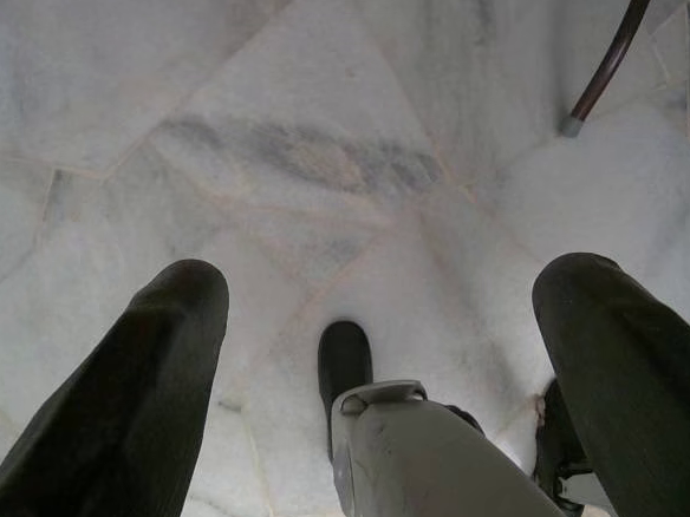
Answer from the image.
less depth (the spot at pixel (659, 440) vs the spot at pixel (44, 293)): The spot at pixel (659, 440)
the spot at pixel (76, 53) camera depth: 24.6 inches
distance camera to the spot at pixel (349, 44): 25.1 inches
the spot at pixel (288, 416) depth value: 23.7 inches
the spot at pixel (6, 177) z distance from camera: 24.1 inches
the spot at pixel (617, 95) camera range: 25.7 inches
